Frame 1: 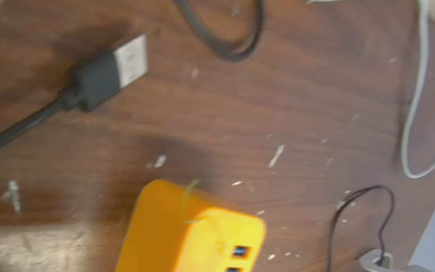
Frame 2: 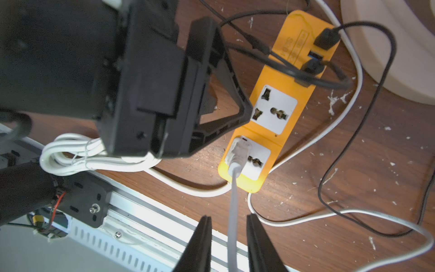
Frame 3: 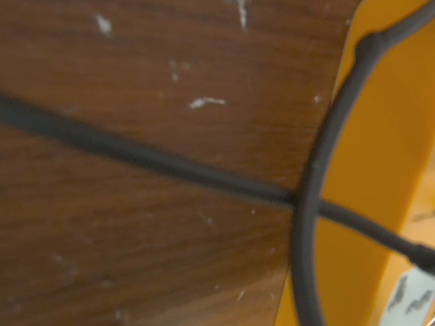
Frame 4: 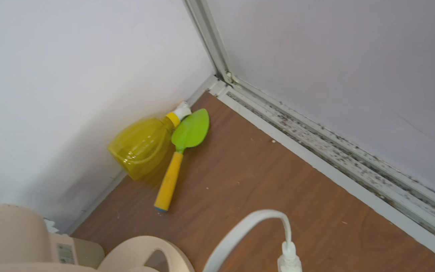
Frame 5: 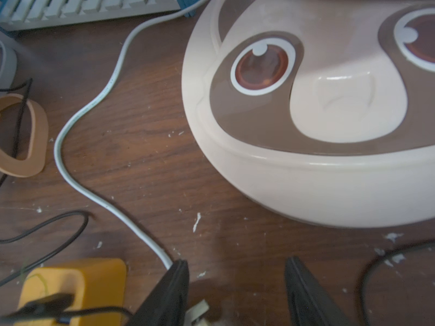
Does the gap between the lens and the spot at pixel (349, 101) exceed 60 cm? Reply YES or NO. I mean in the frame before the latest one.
NO
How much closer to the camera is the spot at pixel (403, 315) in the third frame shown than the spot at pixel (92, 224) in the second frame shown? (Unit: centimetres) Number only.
13.0
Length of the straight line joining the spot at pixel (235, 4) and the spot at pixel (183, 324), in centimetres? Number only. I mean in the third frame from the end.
7.9
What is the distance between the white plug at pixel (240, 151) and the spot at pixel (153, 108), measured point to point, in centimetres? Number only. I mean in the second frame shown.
8.9
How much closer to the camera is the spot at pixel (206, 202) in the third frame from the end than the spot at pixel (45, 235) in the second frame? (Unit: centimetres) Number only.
17.0
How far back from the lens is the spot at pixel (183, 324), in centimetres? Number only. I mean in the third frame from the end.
9.8
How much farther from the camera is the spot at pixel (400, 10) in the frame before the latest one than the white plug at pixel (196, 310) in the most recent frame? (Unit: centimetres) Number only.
10.0
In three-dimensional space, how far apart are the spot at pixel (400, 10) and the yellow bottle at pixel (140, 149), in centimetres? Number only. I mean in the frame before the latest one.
36.3
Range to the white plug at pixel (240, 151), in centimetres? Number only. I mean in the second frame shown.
13.8
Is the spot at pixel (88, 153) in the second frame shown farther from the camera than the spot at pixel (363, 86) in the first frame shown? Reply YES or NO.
NO
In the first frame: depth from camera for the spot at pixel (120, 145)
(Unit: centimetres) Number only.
10.7
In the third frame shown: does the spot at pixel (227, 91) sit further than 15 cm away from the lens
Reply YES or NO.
NO
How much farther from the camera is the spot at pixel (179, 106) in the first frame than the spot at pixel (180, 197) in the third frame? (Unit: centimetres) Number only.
4.1
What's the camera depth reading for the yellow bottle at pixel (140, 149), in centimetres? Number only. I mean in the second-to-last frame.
39.7
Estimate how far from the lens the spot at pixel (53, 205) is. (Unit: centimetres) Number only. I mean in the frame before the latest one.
41.1
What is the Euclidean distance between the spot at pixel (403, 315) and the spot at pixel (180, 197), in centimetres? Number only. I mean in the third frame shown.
8.0
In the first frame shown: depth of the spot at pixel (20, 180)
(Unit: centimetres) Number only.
8.3
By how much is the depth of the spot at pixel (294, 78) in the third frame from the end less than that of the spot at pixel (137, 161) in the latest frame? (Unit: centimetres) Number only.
8.1
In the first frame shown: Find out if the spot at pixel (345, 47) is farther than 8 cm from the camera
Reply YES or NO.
YES
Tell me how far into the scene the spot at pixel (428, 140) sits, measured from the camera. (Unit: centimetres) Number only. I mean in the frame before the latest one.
28.1
